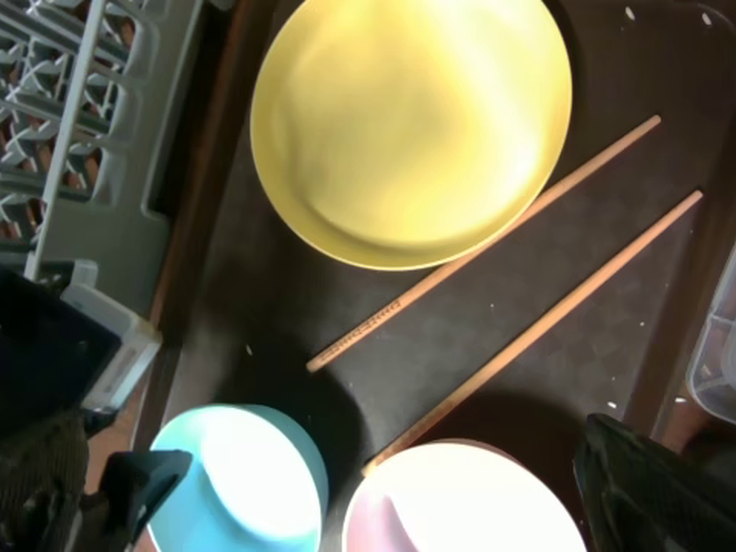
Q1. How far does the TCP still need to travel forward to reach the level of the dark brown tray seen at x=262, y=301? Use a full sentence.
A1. The approach depth from the fingertips to the dark brown tray seen at x=262, y=301 is about 0.223 metres.

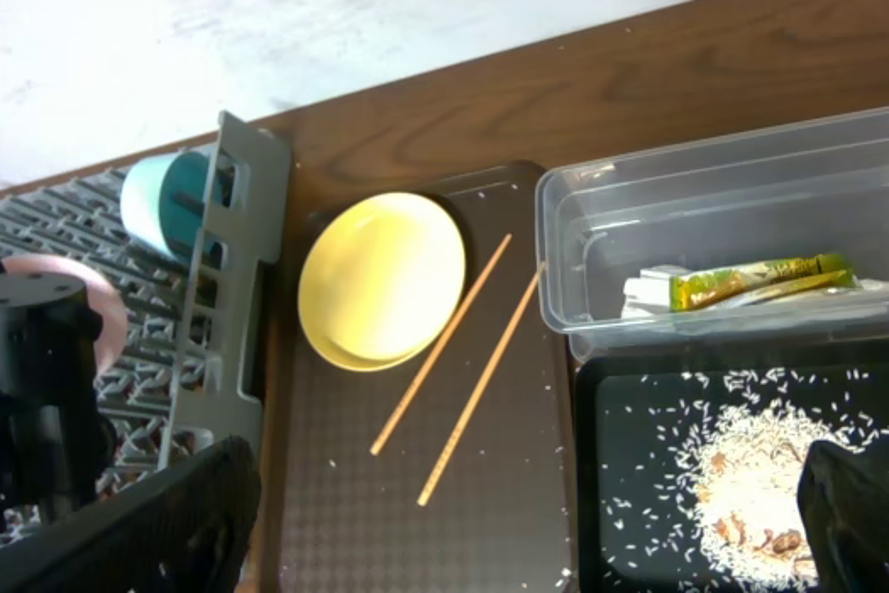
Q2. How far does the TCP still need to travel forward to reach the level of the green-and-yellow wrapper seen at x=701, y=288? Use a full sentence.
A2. The approach depth from the fingertips to the green-and-yellow wrapper seen at x=701, y=288 is about 0.317 metres.

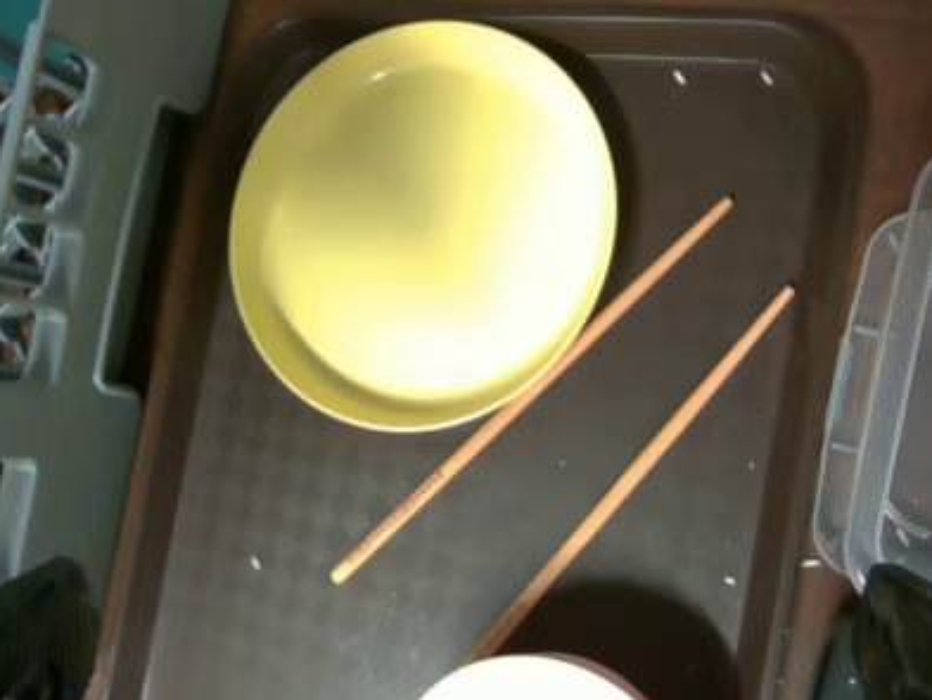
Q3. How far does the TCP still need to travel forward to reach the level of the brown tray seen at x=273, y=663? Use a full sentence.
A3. The approach depth from the fingertips to the brown tray seen at x=273, y=663 is about 0.197 metres.

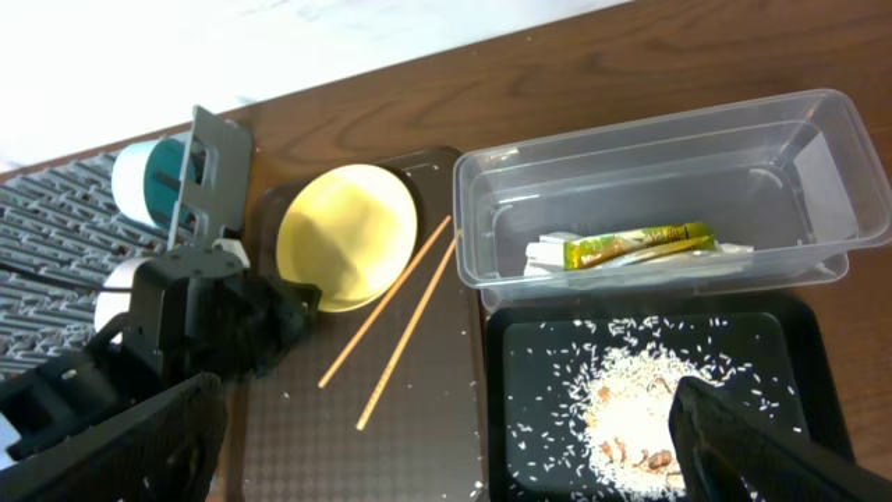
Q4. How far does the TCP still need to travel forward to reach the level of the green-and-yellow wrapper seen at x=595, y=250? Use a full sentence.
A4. The approach depth from the fingertips to the green-and-yellow wrapper seen at x=595, y=250 is about 0.316 metres.

